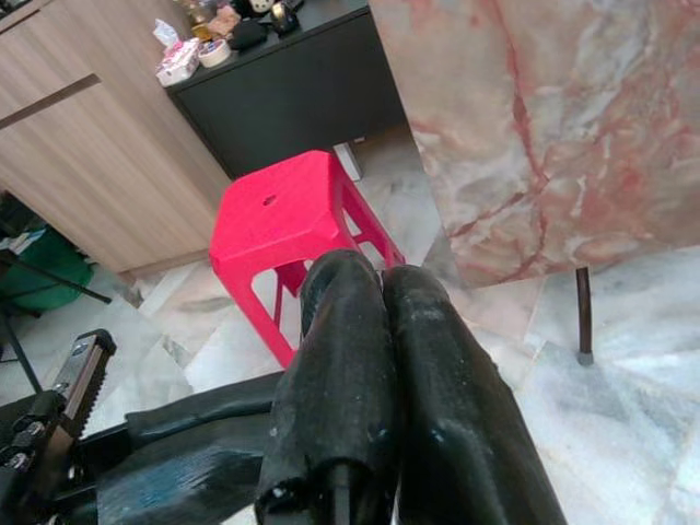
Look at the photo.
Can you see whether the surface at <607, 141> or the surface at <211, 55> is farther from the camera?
The surface at <211, 55>.
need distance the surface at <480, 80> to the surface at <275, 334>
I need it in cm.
65.4cm.
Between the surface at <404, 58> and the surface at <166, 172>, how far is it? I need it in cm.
93.1cm.
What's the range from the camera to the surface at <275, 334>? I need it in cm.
95.6cm.
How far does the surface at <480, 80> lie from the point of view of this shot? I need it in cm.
52.7cm.
